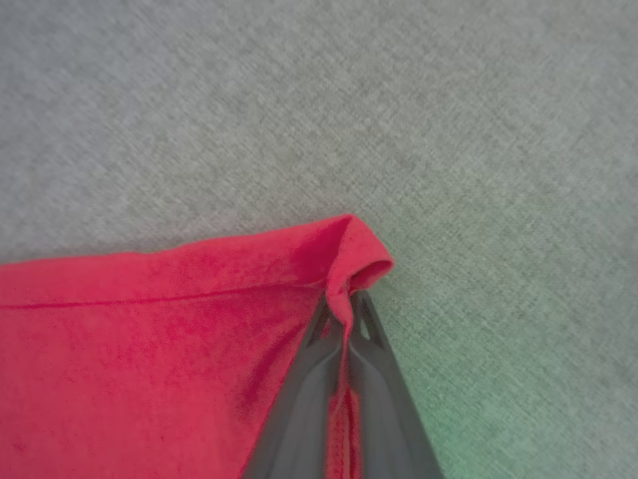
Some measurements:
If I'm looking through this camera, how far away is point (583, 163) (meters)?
0.106 m

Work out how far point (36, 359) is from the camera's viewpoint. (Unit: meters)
0.103 m

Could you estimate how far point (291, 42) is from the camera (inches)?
4.0 in

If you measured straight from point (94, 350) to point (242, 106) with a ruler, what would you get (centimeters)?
8.8 cm

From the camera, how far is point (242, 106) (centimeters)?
10.3 cm

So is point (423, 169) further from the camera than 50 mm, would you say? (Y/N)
Y

